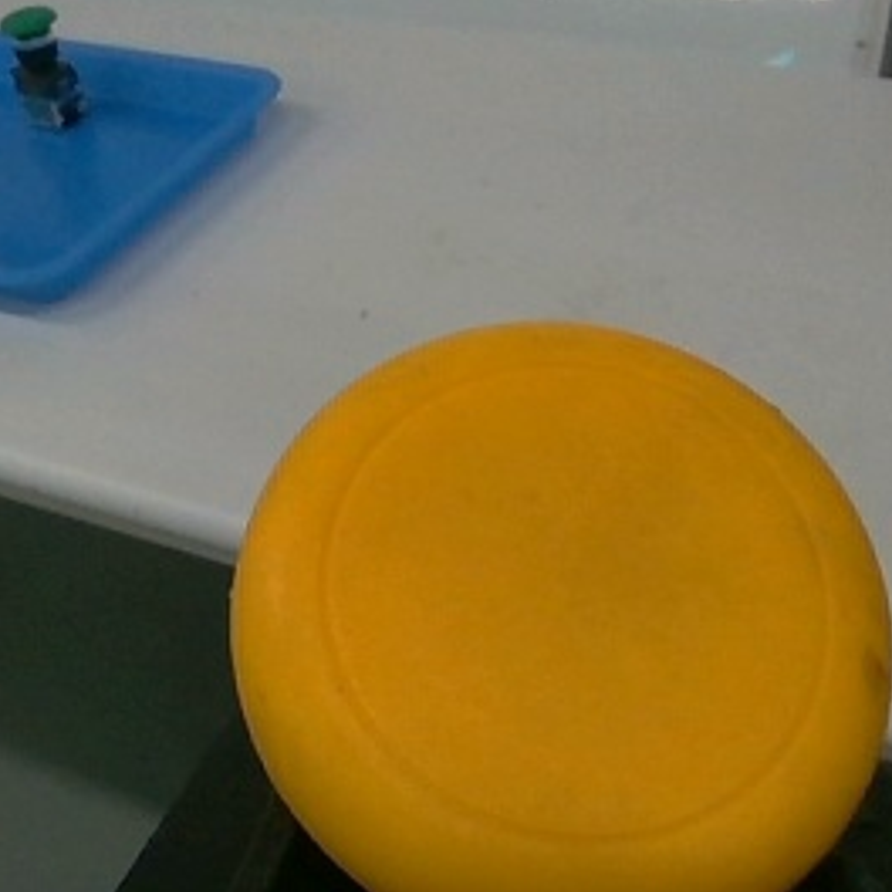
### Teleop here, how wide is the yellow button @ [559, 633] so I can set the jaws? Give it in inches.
About 1.4 in

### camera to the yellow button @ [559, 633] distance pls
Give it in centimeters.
About 7.3 cm

